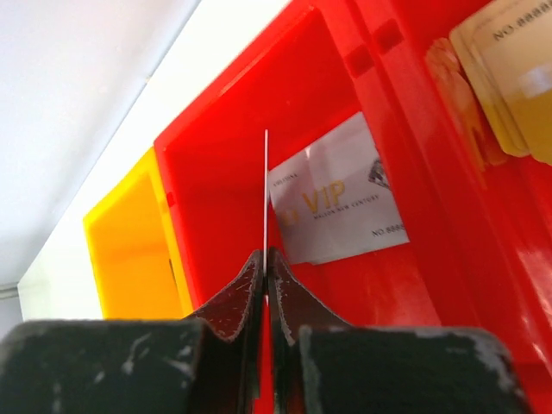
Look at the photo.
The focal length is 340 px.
dist pixel <161, 121> to pixel <205, 179> (metres) ... 0.171
pixel <205, 179> distance to camera (metres) ... 0.182
distance from camera to pixel <391, 141> (metres) ... 0.093
